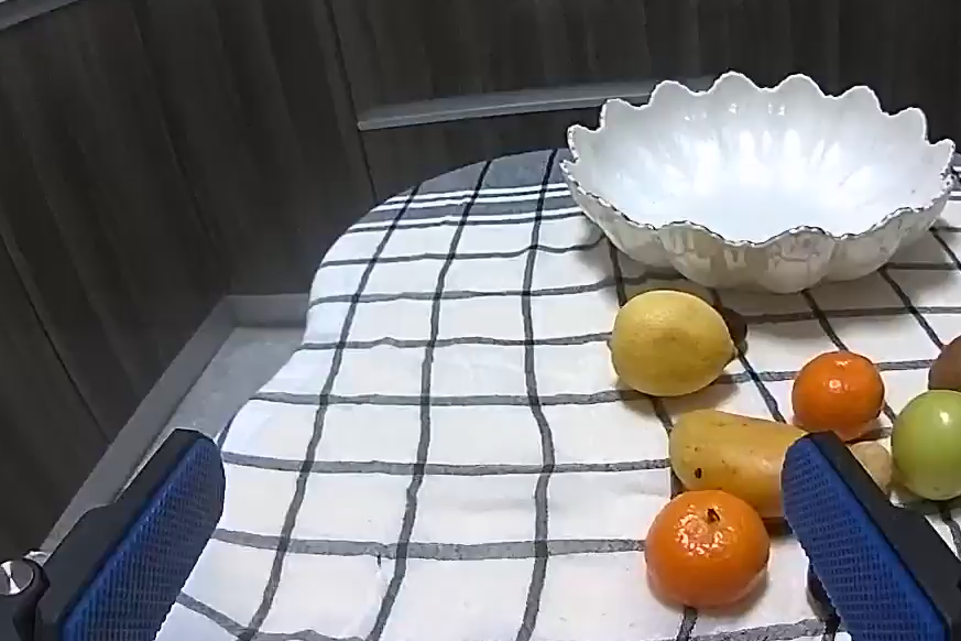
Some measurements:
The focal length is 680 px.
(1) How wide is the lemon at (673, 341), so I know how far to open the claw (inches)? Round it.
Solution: Just about 2 in.
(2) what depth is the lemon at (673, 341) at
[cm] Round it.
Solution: About 32 cm from the camera.
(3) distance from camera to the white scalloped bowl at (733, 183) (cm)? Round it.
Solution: It's about 54 cm away.
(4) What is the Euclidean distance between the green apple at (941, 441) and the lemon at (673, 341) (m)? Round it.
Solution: Estimated: 0.14 m.
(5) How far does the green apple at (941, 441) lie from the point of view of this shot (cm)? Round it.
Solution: It's about 23 cm away.
